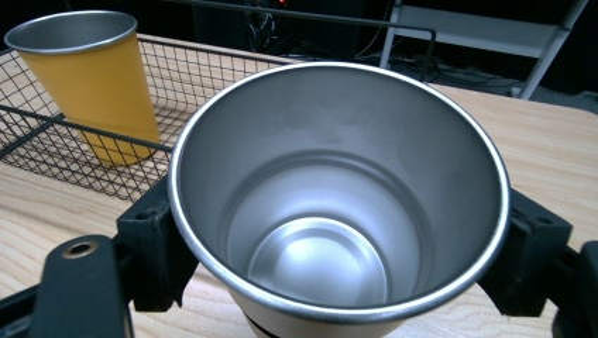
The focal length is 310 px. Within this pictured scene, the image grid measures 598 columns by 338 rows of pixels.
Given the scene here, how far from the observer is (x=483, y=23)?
4.650ft

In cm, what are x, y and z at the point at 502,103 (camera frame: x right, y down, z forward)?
(25.4, -8.1, 37.9)

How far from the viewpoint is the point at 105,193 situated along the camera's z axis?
25.8 cm

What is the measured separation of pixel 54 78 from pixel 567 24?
1.763m

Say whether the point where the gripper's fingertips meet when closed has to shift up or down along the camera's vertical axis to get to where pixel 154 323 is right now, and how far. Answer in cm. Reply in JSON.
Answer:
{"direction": "down", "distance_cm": 8.8}

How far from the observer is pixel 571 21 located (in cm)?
127.2

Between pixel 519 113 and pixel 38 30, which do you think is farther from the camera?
pixel 519 113

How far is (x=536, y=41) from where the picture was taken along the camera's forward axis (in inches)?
54.84

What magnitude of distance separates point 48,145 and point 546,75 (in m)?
2.164

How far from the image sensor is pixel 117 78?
227 mm

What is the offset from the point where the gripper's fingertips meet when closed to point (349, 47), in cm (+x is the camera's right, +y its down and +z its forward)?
(24.8, -62.4, 143.9)

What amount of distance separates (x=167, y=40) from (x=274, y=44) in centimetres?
139.6

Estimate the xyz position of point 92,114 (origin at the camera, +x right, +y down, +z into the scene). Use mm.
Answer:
(-159, -42, 235)

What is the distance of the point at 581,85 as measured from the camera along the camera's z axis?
1.645m

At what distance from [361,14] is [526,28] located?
2.439 feet

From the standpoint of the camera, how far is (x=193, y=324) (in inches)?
7.28

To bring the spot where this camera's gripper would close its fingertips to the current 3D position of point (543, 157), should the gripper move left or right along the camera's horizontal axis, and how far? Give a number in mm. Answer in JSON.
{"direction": "right", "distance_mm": 238}

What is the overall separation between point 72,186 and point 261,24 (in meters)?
1.597

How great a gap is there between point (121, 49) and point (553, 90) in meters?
2.176

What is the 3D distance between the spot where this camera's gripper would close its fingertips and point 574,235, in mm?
246

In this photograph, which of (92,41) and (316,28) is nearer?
(92,41)

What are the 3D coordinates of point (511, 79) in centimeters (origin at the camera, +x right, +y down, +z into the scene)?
(123.1, -51.7, 176.0)

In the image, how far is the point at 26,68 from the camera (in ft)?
1.378

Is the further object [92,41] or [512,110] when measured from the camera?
[512,110]

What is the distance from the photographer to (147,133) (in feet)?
0.905

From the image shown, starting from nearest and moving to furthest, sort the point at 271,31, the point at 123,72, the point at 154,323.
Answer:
the point at 154,323
the point at 123,72
the point at 271,31

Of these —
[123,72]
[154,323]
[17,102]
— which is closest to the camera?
[154,323]
